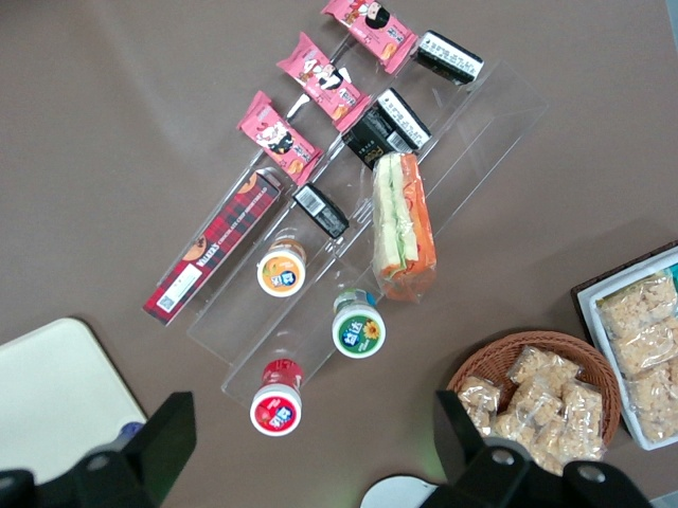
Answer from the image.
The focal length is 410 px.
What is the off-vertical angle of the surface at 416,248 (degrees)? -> 45
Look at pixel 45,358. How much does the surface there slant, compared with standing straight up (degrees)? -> 90
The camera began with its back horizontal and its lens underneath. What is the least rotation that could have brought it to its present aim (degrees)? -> 12
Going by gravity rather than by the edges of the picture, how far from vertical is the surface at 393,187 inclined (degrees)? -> 44
